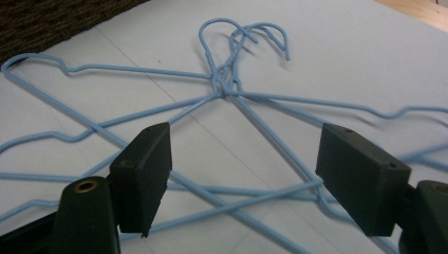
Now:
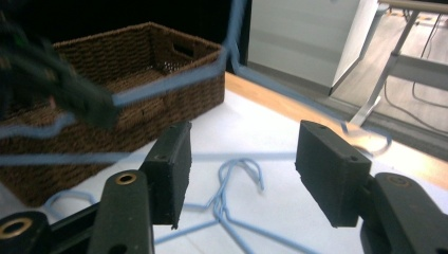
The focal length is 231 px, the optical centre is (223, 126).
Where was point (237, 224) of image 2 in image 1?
[252, 100]
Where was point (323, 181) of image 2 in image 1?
on the gripper
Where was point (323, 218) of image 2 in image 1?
[367, 98]
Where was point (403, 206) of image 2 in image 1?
on the gripper
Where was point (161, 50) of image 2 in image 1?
out of view
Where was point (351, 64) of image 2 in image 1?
out of view
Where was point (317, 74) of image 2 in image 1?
out of view
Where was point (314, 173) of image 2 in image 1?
on the gripper
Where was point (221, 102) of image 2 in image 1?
out of view
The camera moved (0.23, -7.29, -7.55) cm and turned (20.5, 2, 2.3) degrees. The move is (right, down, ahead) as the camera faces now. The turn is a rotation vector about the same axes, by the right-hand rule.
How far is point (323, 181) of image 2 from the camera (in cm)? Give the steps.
In image 1: it moves with the camera, so can't triangulate
Depth ≈ 8.2 cm
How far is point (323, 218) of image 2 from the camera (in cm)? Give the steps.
In image 1: (367, 98)
Lens distortion: small
Without the rotation = (367, 98) rotated by (-20.5, -2, -2.3) degrees = (359, 176)
Parallax in y = 176 − 218 = -42 px
Pixels from centre = 176 − 126 = 50 px
Depth = (focal length × move down − pixels from centre × move ahead) / parallax = (231 × (-7.29) − 50 × (-7.55)) / (-42) = (-1683.99 − (-377.5)) / (-42) = -1306.49 / (-42) = 31.1 cm
